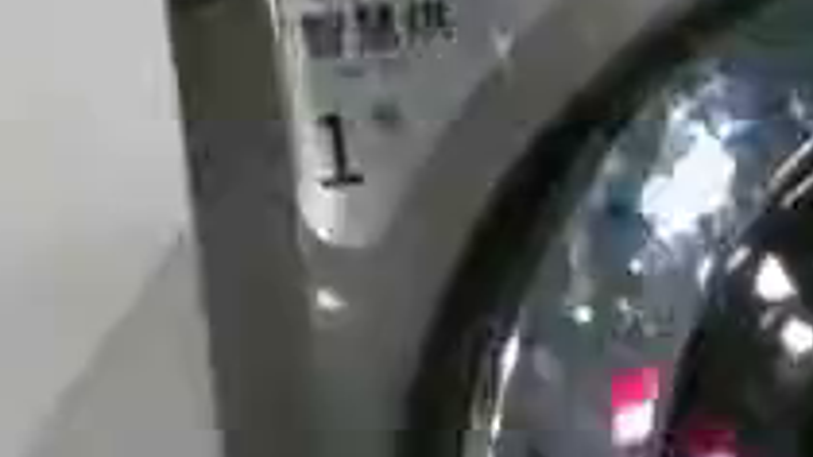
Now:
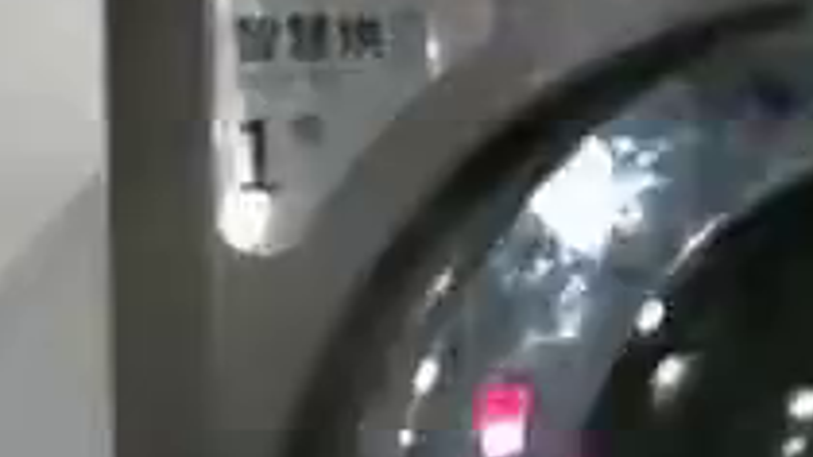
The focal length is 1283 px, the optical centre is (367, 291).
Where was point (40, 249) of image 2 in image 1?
[145, 297]
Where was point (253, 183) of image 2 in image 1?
[335, 177]
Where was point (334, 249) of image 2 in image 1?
[424, 240]
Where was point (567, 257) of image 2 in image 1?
[649, 220]
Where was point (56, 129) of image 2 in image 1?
[139, 193]
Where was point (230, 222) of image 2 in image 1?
[317, 217]
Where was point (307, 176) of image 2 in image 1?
[389, 164]
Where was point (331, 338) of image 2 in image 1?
[430, 324]
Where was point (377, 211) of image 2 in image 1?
[463, 191]
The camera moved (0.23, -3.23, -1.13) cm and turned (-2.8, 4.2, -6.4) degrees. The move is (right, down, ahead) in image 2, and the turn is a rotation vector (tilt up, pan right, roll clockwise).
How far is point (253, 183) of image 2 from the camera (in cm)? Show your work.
In image 1: (335, 177)
Lens distortion: small
Corrected for the turn = (335, 177) rotated by (2.8, -4.2, 6.4) degrees = (257, 105)
Shift in y = 105 - 183 = -78 px
Pixels from centre = 105 - 291 = -186 px
Depth = (focal length * move down - pixels from centre * move ahead) / shift = (1283 * (-3.23) - (-186) * (-1.13)) / (-78) = (-4144.09 - 210.18) / (-78) = -4354.27 / (-78) = 55.8 cm
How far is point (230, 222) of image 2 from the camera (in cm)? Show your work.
In image 1: (317, 217)
Lens distortion: small
Corrected for the turn = (317, 217) rotated by (2.8, -4.2, 6.4) degrees = (234, 143)
Shift in y = 143 - 222 = -79 px
Pixels from centre = 143 - 291 = -148 px
Depth = (focal length * move down - pixels from centre * move ahead) / shift = (1283 * (-3.23) - (-148) * (-1.13)) / (-79) = (-4144.09 - 167.24) / (-79) = -4311.33 / (-79) = 54.6 cm
